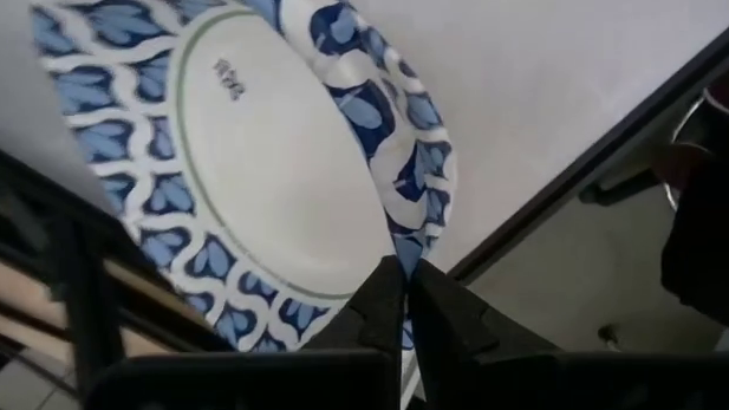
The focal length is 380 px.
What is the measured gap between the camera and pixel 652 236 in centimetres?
104.4

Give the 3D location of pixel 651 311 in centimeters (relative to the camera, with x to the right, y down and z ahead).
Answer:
(90.1, 33.4, 117.0)

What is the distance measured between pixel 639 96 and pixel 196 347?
14.26 inches

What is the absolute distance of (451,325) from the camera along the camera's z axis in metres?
0.07

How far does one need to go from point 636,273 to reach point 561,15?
119.3 cm

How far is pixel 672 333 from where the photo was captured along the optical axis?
1203 mm

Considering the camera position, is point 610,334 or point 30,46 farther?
point 610,334

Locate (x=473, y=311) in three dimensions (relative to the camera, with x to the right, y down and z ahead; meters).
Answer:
(0.021, 0.020, 0.072)

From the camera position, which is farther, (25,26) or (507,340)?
(25,26)

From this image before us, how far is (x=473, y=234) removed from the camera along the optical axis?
24.9 centimetres

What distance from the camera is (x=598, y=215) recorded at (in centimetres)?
101.8

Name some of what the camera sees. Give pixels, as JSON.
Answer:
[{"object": "patterned bowl", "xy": [245, 170]}]

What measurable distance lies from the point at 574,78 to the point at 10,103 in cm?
32.5

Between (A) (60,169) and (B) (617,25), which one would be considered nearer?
(B) (617,25)

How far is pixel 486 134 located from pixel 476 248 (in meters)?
0.08

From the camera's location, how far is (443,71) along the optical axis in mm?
207

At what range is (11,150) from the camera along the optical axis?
0.24 metres

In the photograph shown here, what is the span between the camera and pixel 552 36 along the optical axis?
196 mm
